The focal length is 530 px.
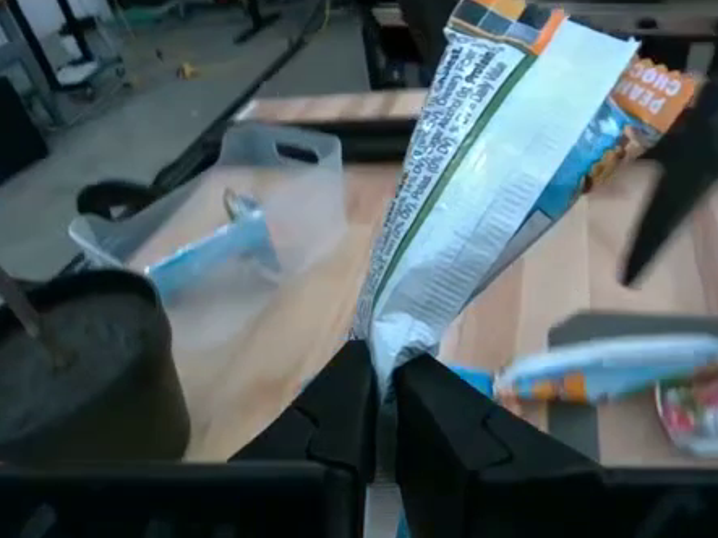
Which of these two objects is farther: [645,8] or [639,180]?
[639,180]

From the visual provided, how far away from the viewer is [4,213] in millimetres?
2663

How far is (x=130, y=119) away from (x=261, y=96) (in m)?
0.93

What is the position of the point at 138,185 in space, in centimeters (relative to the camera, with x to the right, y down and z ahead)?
(-22.7, -8.6, 53.0)

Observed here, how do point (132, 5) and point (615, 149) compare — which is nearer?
point (615, 149)

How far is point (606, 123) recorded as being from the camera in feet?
0.31

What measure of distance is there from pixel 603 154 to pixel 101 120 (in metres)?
3.99

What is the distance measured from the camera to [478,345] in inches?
13.49

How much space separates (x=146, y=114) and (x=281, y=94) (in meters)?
1.00

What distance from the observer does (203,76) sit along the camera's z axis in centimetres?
380.4

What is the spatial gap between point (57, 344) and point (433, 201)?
0.828 feet

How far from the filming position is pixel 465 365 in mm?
333

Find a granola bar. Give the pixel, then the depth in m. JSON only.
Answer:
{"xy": [485, 170], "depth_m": 0.090}

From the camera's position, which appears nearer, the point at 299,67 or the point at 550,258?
the point at 550,258

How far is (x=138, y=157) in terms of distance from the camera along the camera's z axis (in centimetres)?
291.3

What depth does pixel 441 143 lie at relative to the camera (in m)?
0.09

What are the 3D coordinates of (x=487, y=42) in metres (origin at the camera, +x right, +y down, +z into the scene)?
(0.022, -0.040, 0.093)

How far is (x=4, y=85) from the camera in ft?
9.37
